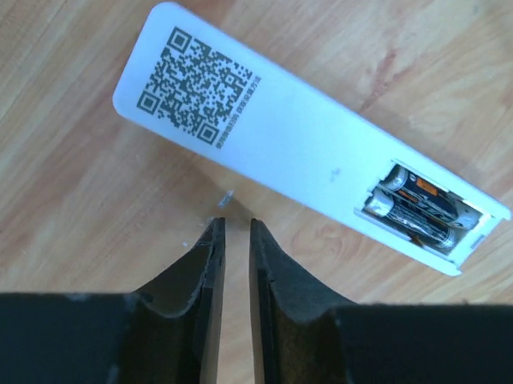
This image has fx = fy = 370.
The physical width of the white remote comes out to 3 centimetres.
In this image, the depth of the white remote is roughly 12 centimetres.
